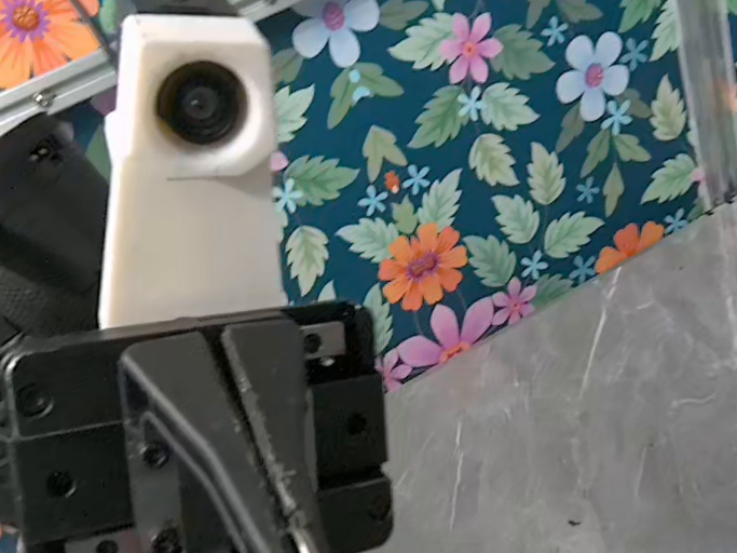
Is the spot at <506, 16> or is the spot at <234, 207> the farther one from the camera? the spot at <506, 16>
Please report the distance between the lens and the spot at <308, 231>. about 77.3 centimeters
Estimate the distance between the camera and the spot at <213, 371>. about 17.3 centimeters
